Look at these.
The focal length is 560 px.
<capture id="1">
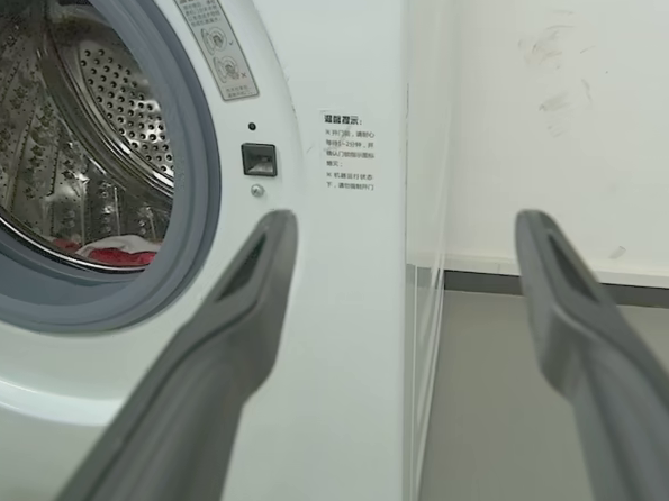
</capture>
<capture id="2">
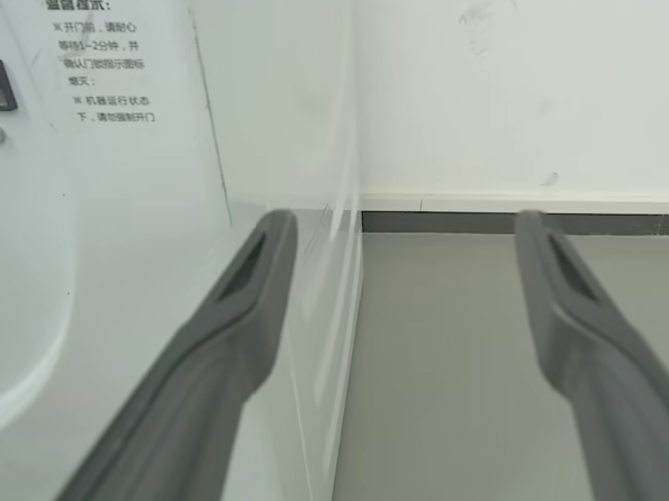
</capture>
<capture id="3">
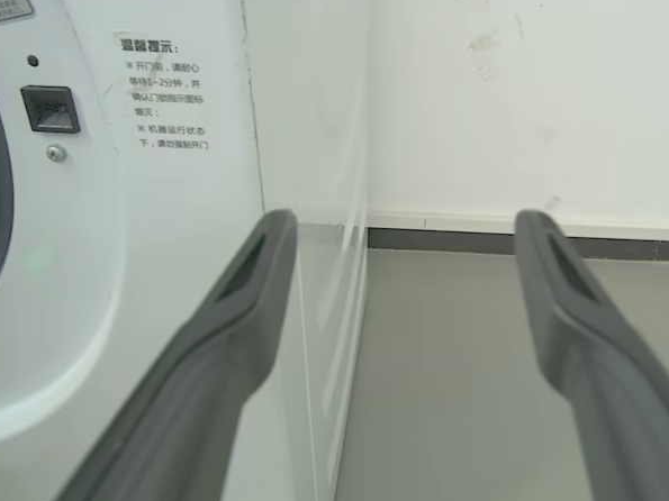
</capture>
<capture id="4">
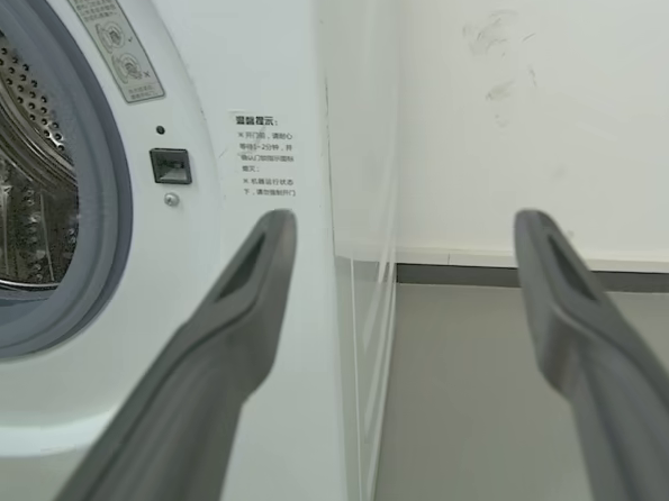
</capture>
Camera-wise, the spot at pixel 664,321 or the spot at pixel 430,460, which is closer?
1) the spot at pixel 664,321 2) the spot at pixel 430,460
2) the spot at pixel 430,460
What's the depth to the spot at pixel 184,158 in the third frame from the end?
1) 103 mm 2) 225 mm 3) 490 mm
2) 225 mm
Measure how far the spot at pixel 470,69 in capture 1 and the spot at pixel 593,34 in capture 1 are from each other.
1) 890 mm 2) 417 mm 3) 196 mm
3) 196 mm
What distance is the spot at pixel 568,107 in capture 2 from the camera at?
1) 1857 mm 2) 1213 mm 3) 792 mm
3) 792 mm
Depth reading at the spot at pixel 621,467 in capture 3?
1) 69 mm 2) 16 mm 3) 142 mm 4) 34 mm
1) 69 mm
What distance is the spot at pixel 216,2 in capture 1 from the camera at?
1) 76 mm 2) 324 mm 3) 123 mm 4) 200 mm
2) 324 mm
